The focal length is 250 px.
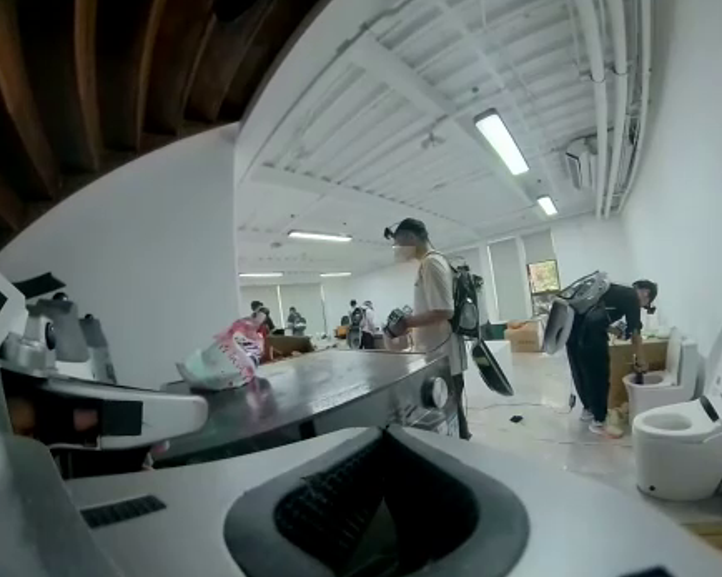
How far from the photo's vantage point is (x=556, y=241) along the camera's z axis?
402.7 cm

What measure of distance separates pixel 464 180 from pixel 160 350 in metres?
3.932

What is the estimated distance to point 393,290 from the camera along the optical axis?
4.416 metres

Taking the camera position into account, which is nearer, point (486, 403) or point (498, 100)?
point (498, 100)

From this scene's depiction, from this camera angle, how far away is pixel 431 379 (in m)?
0.508

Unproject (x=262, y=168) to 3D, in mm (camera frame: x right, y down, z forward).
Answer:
(-1095, -1312, 2576)

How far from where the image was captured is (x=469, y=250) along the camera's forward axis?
197.92 inches

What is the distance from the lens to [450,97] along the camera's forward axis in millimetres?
1808

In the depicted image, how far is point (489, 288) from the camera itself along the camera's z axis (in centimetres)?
473.4

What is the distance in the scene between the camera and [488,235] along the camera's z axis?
15.104ft

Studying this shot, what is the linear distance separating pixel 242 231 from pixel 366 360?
13.598ft

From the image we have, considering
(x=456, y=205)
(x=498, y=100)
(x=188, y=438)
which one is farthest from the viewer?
(x=456, y=205)

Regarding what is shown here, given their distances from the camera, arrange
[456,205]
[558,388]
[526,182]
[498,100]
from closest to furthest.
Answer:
[498,100], [558,388], [526,182], [456,205]

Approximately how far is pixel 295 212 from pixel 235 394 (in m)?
3.710

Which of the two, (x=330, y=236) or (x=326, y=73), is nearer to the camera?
(x=326, y=73)

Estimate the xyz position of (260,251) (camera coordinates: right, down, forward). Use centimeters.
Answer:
(-181.6, -66.5, 442.7)

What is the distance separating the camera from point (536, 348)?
4.309 m

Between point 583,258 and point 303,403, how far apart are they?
5384mm

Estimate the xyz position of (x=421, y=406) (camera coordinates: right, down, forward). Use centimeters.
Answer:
(12.0, 23.8, 46.7)

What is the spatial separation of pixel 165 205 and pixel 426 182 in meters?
3.106

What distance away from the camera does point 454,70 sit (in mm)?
1514

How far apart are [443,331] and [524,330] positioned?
423.0 cm

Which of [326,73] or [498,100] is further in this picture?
[498,100]
